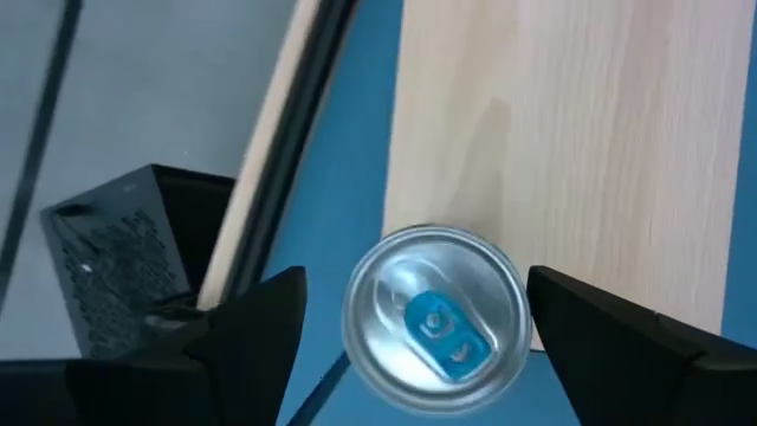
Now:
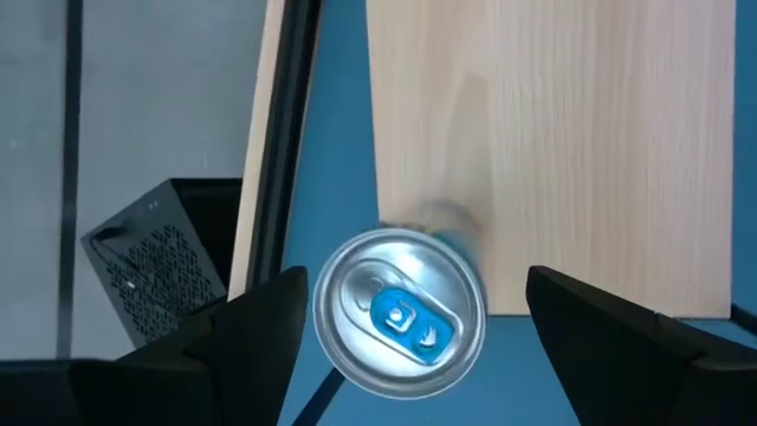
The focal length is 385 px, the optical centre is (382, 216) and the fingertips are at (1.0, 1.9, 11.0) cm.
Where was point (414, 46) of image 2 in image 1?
[445, 65]
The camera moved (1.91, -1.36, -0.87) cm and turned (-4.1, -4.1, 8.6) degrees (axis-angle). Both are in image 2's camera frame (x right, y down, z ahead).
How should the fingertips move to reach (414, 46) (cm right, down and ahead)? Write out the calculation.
In image 1: (445, 65)
Lens distortion: small
With the camera's turn undone = (445, 65) rotated by (4.1, 4.1, -8.6) degrees = (449, 20)
Parallax in x = 449 − 414 = 35 px
Pixels from centre = 449 − 382 = 67 px
Depth = (focal length × move right − pixels from centre × move ahead) ÷ parallax = (385 × 1.91 − 67 × (-0.87)) ÷ 35 = (735.35 − (-58.29)) ÷ 35 = 793.64 ÷ 35 = 22.7 cm
Right of the camera = (x − centre x) × depth ÷ focal length = (414 − 382) × 22.7 ÷ 385 = 1.9 cm
Down from the camera = (y − centre y) × depth ÷ focal length = (46 − 216) × 22.7 ÷ 385 = -10.0 cm
From the fingertips = (right, down, depth) − fingertips = (1.9, -10.0, 22.7) − (1.0, 1.9, 11.0) = (0.9, -11.9, 11.7) cm
If I closed now, would that point be between the fingertips? no
